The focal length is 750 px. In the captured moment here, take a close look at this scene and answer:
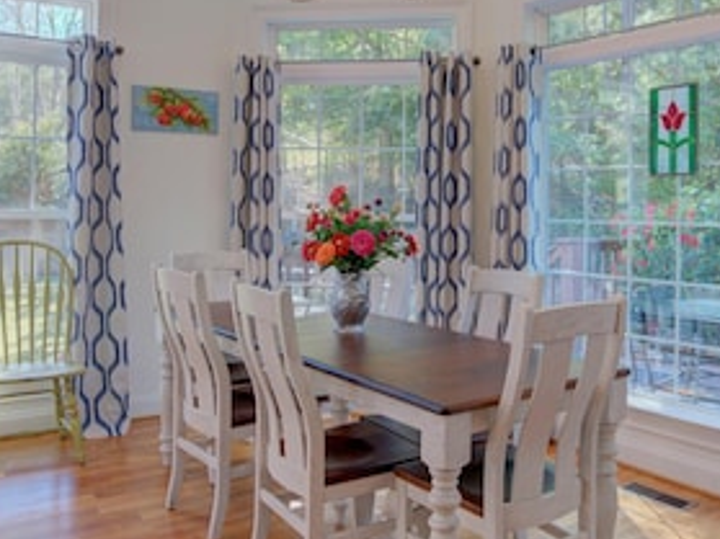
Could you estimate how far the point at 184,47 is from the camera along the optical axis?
454cm

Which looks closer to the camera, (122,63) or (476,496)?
(476,496)

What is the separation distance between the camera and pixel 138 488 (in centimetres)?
354

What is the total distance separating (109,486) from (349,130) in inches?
92.7

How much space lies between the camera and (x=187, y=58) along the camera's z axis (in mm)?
4550

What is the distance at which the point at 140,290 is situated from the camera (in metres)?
4.56

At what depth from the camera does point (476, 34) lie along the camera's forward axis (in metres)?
4.28

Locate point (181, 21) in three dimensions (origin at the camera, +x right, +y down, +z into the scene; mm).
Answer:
(-1061, -1508, 4521)

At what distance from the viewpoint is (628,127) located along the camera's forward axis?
3.63 metres

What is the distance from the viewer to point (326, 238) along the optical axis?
2.94 m

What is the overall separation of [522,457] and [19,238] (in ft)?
10.7

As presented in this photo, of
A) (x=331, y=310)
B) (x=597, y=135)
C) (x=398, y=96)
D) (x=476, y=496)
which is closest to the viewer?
(x=476, y=496)

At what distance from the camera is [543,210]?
408 cm

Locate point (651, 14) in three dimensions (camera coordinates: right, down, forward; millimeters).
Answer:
(1444, -1264, 3478)

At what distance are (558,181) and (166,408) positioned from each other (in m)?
2.35

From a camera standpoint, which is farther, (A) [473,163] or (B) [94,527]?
(A) [473,163]

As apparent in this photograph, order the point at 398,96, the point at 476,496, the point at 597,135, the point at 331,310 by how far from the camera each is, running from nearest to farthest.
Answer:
the point at 476,496 → the point at 331,310 → the point at 597,135 → the point at 398,96

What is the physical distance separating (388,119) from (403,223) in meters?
0.64

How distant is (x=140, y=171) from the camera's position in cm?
448

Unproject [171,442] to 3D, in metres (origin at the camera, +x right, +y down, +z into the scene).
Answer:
(-0.84, 0.77, 3.59)

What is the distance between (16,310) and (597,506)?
3.08 metres

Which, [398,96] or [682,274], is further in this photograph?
[398,96]

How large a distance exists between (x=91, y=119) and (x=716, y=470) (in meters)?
3.58
